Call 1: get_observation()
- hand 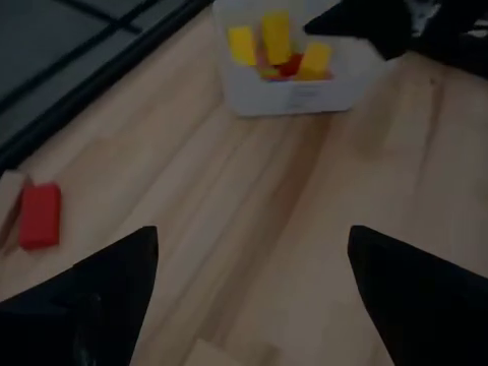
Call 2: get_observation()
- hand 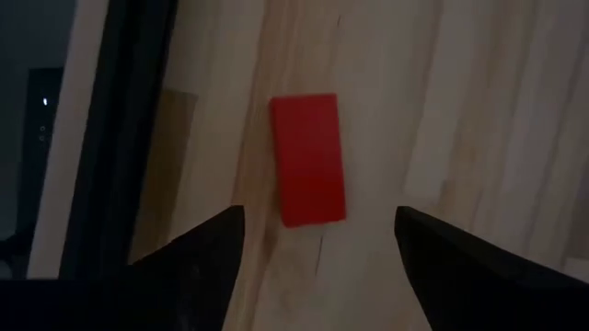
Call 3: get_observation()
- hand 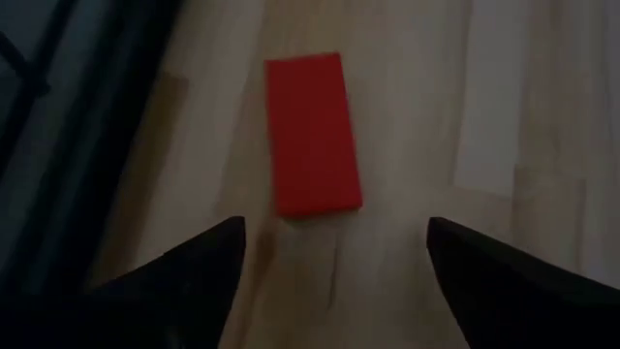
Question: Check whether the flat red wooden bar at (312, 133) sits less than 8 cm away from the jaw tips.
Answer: yep

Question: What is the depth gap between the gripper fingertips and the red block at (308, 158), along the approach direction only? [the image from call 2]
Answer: 3.3 cm

